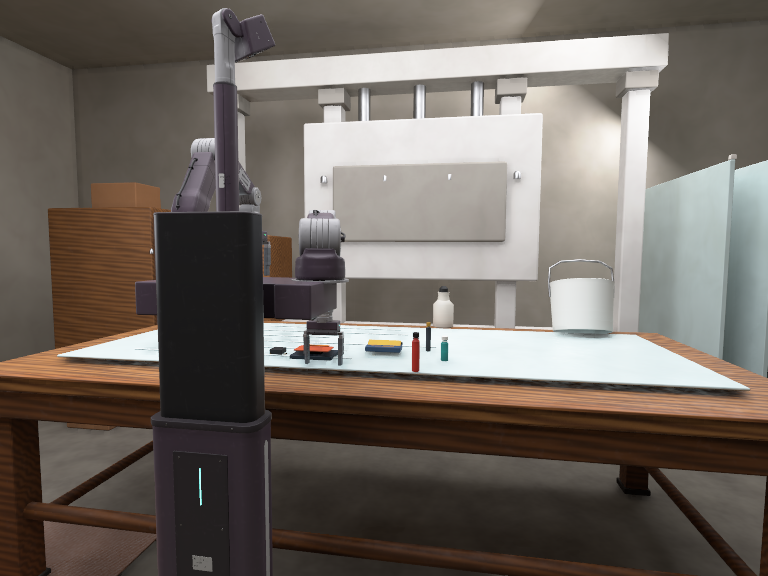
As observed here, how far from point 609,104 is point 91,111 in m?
5.461

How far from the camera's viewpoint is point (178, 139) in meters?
4.942

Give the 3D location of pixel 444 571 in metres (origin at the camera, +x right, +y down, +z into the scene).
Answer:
(0.241, 1.129, 1.803)

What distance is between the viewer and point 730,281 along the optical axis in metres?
3.180

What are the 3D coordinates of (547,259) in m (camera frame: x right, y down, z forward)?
(1.588, -0.277, 4.399)

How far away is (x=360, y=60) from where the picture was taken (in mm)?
3515

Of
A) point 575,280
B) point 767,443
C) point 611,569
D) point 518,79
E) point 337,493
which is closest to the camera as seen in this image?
point 767,443

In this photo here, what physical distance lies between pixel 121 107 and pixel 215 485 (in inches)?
211.59

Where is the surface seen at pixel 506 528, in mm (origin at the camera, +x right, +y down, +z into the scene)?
(564, 1108, 2087)

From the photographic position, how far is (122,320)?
3.498 metres

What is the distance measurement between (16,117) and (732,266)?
638.2 cm

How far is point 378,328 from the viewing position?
2374 millimetres

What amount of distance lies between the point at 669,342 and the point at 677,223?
5.750ft

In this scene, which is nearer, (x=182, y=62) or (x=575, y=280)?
(x=575, y=280)

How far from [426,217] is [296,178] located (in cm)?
187.1

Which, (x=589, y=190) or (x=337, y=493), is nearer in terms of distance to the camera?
(x=337, y=493)

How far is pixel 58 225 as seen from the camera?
3528 millimetres

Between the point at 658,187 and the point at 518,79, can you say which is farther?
the point at 658,187

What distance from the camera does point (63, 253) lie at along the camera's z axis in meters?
3.540

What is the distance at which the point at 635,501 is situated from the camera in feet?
7.608

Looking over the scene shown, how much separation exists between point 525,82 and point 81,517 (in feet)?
11.884

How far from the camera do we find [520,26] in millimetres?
4077

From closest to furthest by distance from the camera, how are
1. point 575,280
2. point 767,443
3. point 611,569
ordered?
point 767,443 → point 611,569 → point 575,280
